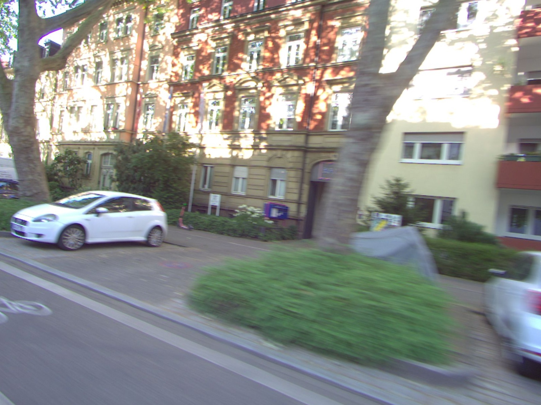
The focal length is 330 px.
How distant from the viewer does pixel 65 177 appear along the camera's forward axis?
24372 millimetres

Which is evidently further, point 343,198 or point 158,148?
point 158,148

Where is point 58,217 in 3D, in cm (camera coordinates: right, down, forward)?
(-493, 34, 749)

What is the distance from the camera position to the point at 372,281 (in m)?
4.75

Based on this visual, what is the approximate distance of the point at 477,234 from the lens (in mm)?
11642

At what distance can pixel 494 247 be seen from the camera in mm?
10880

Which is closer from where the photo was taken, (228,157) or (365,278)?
(365,278)

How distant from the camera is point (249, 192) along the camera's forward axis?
19.0 metres

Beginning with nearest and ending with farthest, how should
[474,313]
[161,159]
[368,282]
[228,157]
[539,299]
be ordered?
1. [539,299]
2. [368,282]
3. [474,313]
4. [161,159]
5. [228,157]

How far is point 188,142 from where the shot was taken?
58.1ft

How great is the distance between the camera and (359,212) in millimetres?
5723

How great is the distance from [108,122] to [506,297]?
2672cm

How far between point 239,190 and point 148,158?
17.8 feet

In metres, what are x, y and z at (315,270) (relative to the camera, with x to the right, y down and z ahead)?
(0.64, 0.95, 4.84)

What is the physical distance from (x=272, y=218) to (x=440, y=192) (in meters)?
7.37

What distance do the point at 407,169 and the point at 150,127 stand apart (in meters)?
19.3

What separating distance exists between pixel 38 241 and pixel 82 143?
2180 cm

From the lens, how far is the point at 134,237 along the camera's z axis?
9286 mm

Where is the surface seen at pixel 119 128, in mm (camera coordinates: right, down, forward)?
(-11106, -5282, 24177)

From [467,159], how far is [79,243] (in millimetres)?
14648

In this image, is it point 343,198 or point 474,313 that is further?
point 474,313

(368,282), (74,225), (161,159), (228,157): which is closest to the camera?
(368,282)

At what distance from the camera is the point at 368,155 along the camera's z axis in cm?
543
